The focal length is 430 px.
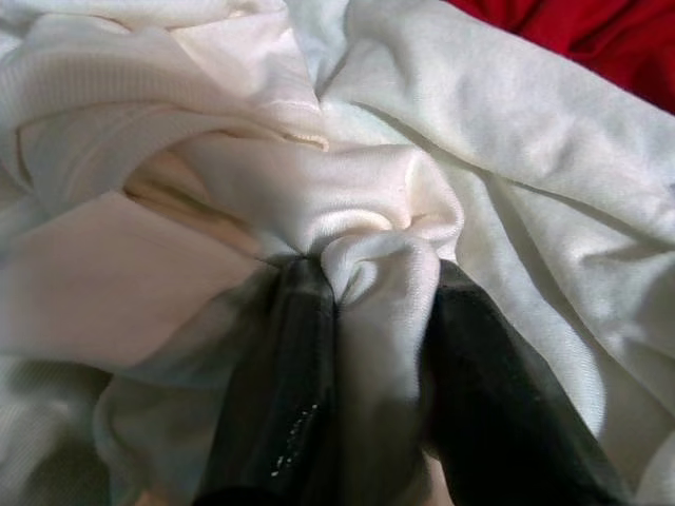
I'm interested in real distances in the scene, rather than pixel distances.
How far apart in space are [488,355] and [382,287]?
2.1 centimetres

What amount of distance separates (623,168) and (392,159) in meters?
0.052

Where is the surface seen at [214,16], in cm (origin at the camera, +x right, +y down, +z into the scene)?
(-3.2, -5.9, 10.9)

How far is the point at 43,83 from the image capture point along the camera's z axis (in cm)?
9.1

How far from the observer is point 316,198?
0.284 feet

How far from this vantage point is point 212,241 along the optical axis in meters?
0.085

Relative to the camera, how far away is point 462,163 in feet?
0.364

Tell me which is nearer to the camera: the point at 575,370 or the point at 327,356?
the point at 327,356

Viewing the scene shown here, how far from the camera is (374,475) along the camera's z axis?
63 millimetres

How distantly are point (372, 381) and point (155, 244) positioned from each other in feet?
0.158

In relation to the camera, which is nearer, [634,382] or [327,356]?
[327,356]

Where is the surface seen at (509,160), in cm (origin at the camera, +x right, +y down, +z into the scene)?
(4.1, -2.1, 10.2)

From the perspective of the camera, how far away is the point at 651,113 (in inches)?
3.91

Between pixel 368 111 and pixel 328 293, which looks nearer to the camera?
pixel 328 293

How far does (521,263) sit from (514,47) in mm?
54

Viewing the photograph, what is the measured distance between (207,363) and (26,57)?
0.076m

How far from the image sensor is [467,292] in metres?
0.072

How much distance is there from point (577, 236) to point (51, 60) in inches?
4.82

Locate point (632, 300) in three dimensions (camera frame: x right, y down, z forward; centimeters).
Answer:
(6.3, 1.1, 9.1)

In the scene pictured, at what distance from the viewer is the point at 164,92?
0.094 m

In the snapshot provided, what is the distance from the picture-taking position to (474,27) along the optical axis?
109 millimetres
